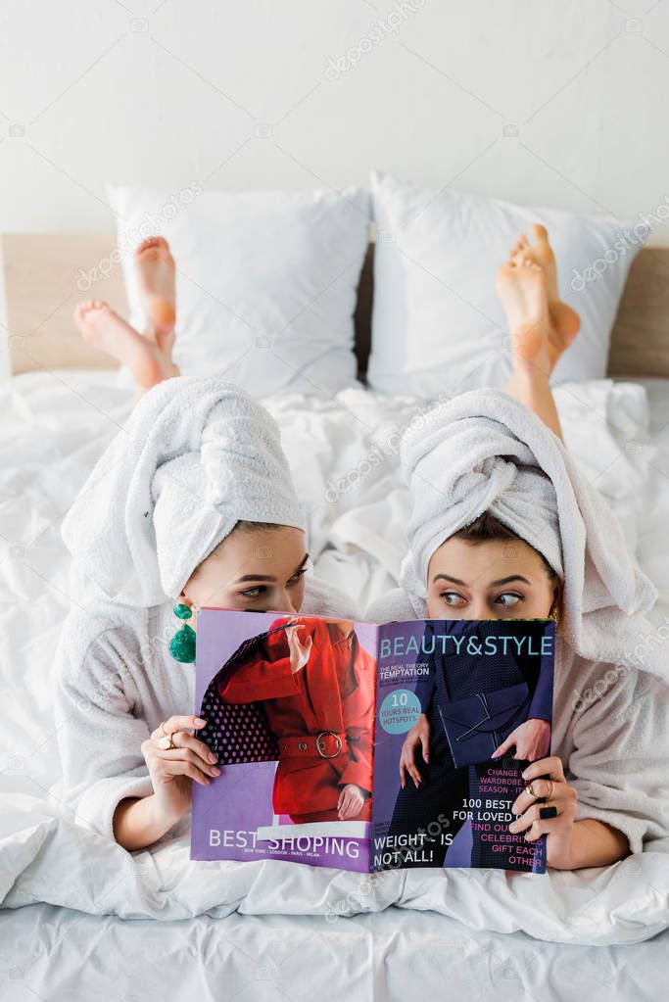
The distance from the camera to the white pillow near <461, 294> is 3.24 m.
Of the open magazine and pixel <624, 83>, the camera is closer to the open magazine.
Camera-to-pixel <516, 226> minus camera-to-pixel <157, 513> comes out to 1.25 m.
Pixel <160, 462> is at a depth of 2.04 m.
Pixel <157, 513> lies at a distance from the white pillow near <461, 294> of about 1.41 m.
